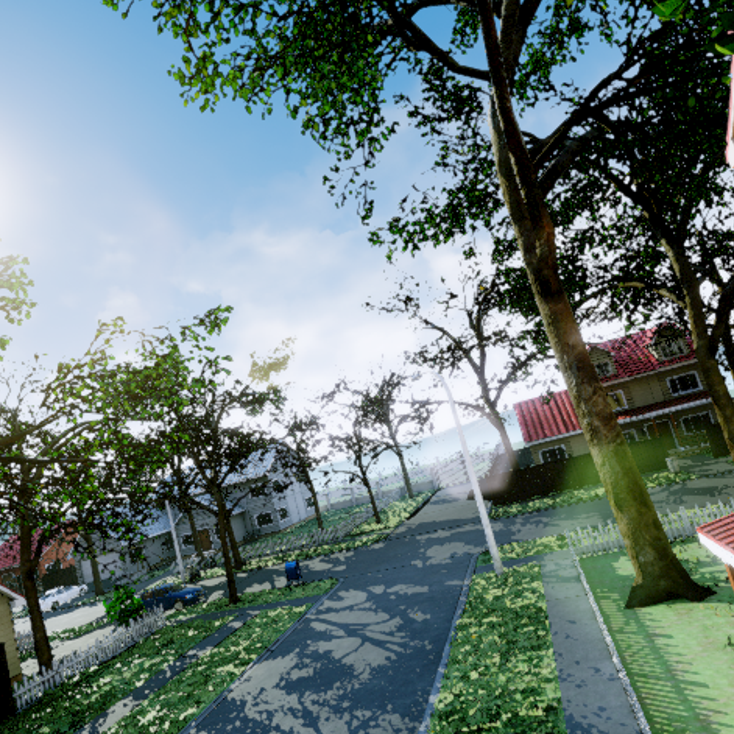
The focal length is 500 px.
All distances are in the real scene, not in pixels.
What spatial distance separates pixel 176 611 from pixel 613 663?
24.2 metres

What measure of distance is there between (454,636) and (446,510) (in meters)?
25.3

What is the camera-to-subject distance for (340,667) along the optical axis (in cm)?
1421

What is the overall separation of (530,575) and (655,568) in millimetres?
5707

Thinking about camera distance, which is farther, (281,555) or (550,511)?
(281,555)

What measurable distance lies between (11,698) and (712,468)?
1378 inches

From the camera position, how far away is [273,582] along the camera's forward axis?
2869cm

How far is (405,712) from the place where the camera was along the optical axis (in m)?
10.9

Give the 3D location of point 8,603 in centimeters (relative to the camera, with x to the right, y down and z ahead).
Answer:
(-1567, 1039, 2080)

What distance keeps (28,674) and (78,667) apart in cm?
465

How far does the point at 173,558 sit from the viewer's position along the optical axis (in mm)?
50761

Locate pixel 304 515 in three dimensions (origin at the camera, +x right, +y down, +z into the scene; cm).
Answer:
(-712, 1697, 5552)

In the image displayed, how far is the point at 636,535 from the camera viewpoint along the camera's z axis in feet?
44.3

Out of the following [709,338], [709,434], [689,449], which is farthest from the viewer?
[689,449]

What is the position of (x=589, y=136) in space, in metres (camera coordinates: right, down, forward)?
(7.71, -7.92, 18.04)

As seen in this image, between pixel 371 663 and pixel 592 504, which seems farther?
pixel 592 504

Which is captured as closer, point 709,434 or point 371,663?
point 371,663

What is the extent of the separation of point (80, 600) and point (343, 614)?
3326 cm

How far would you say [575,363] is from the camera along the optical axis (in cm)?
1485

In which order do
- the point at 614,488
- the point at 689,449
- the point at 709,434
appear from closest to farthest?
1. the point at 614,488
2. the point at 709,434
3. the point at 689,449

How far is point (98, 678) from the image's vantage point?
17.9m

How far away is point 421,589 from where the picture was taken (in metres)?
19.9

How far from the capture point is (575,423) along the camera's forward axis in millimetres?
39323
